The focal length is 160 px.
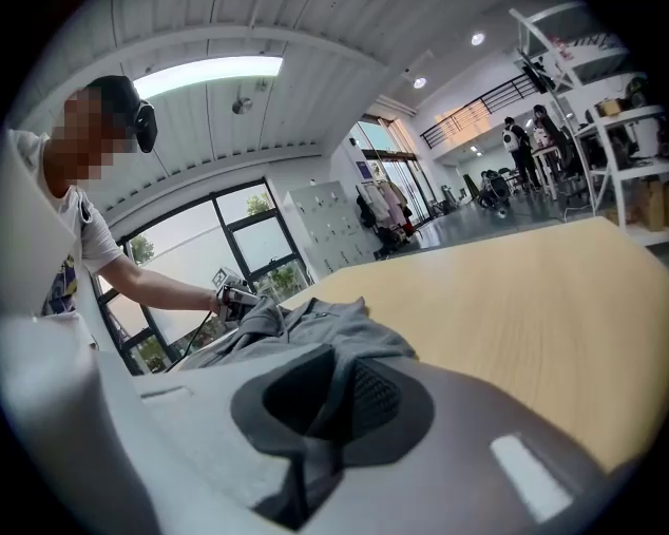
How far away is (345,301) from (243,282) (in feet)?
1.097

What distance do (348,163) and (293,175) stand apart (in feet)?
4.587

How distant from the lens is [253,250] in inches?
94.68

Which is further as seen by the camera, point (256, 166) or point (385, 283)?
point (256, 166)

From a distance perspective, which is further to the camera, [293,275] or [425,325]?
[293,275]

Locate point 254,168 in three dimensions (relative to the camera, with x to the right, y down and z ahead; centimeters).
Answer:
(-131.9, -163.6, 222.7)

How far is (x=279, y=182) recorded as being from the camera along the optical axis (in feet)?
7.875

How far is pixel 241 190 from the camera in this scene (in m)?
2.375

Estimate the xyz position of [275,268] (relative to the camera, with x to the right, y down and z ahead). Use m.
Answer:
(-0.973, 0.018, 2.557)

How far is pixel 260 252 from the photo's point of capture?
96.41 inches

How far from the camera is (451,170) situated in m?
4.772

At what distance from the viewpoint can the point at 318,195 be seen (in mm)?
2208

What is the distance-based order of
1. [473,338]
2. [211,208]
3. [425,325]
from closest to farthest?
[473,338], [425,325], [211,208]

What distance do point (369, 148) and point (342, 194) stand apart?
287.1 centimetres

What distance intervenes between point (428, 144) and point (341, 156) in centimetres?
483.7

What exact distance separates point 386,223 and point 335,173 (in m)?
1.455

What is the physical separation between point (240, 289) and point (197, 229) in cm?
251.5

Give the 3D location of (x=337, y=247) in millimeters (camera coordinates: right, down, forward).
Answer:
(37, -286, 2251)

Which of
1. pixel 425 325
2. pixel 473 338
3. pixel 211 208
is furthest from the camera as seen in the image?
pixel 211 208

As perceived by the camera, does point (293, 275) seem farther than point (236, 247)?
Yes

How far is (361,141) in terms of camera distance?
12.477 ft

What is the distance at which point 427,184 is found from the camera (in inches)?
178.15

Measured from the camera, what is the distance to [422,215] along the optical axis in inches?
169.27
